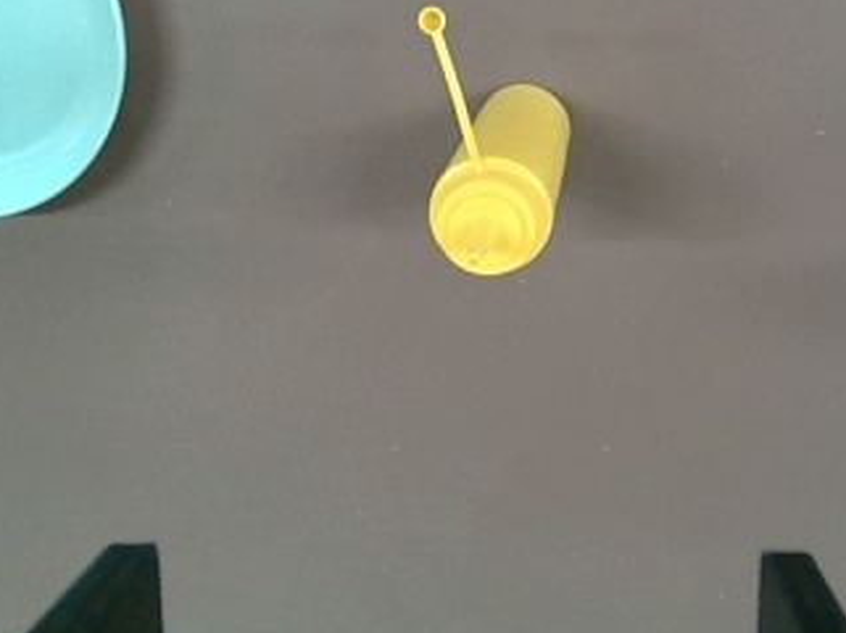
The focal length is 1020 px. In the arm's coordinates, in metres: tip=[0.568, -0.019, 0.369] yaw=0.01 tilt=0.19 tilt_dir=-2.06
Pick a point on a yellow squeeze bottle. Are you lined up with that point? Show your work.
Yellow squeeze bottle: at (496, 191)
Spot straight below the gripper: (561, 165)
Error right in the image ≈ -0.021 m
Error up in the image ≈ 0.002 m
Image right, in the arm's axes = (cos(yaw), sin(yaw)) = (cos(0.01), sin(0.01)) = (1.000, 0.010)
Image up, in the arm's axes = (-sin(yaw), cos(yaw)) = (-0.010, 1.000)
Move = error right * image right + error up * image up = -0.021 * (1.000, 0.010) + 0.002 * (-0.010, 1.000) = (-0.021, 0.002) m
Target = tip + move = (0.568, -0.019) + (-0.021, 0.002) = (0.547, -0.017) m
Length of the move = sqrt((-0.021)^2 + 0.002^2) = 0.021 m
Lined up (within 0.02 m)? 0.021 >= 0.02, so no
